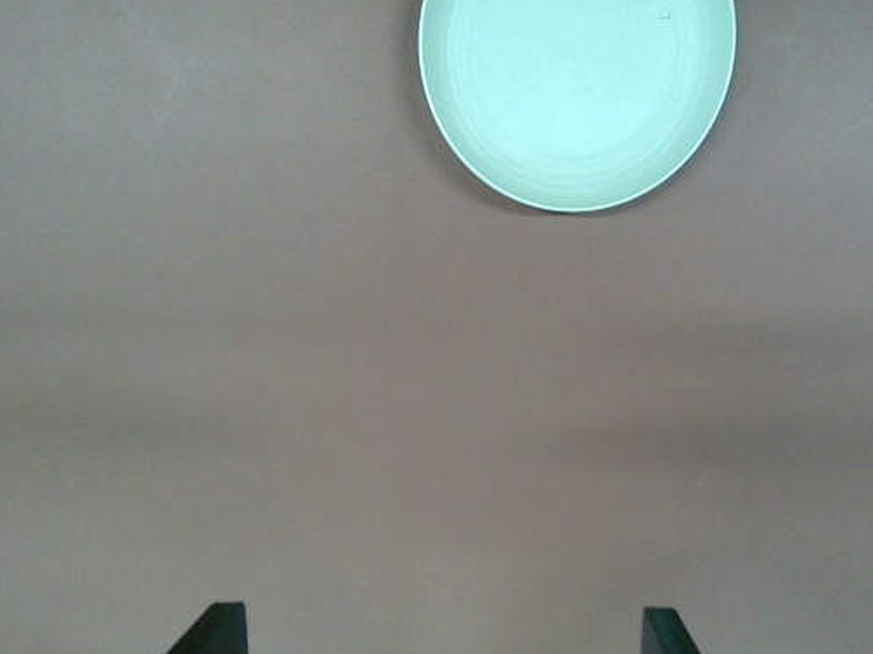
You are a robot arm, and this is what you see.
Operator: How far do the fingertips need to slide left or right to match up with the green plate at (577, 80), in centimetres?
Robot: Right by 7.7 cm
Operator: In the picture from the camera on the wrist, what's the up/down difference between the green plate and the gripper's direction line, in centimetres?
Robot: Up by 24.3 cm
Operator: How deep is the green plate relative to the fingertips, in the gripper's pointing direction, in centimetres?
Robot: Approx. 36.9 cm
